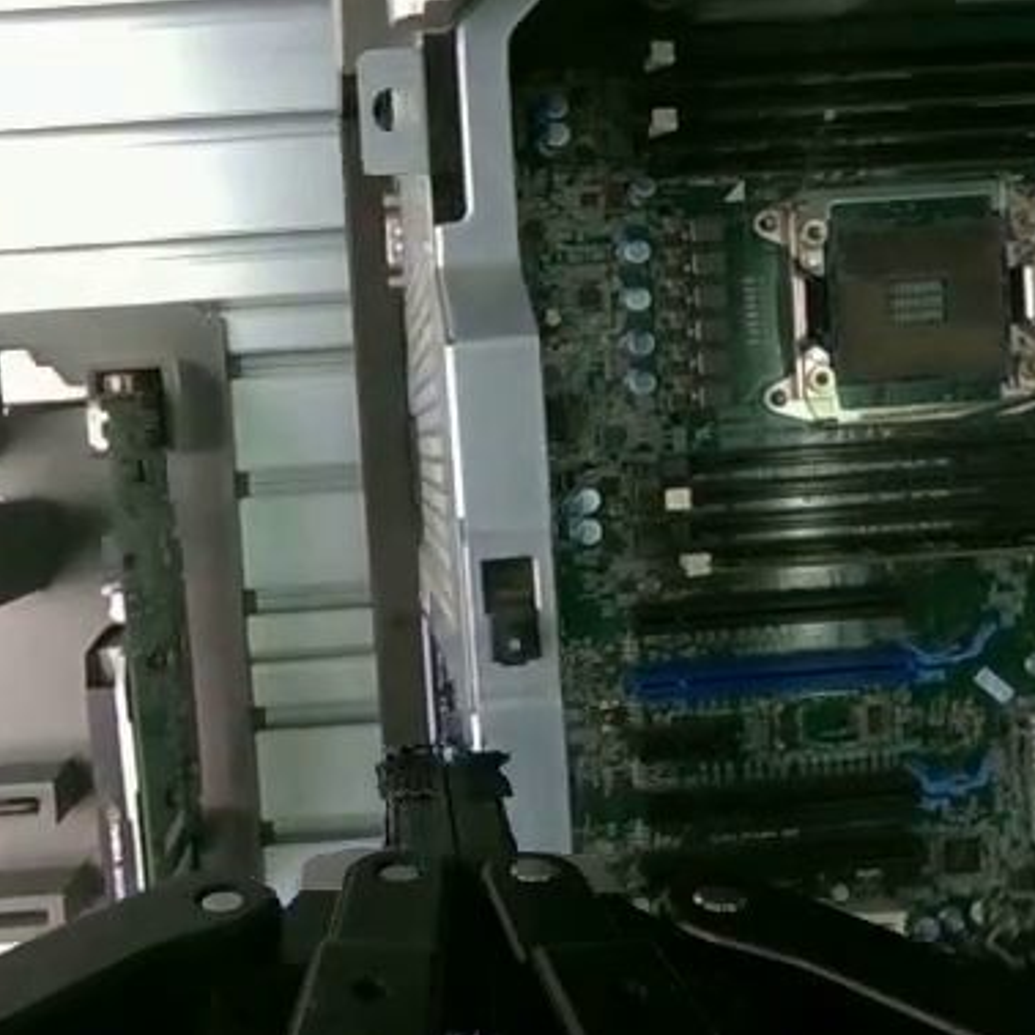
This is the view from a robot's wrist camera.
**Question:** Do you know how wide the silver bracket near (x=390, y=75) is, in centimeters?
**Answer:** 1.3 cm.

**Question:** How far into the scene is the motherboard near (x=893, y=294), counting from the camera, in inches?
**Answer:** 13.6 in.

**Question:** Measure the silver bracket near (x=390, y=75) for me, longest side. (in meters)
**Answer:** 0.024 m.

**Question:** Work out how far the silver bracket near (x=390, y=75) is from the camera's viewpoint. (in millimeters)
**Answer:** 208 mm.

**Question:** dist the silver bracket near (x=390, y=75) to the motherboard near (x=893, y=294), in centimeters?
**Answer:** 21.3 cm.

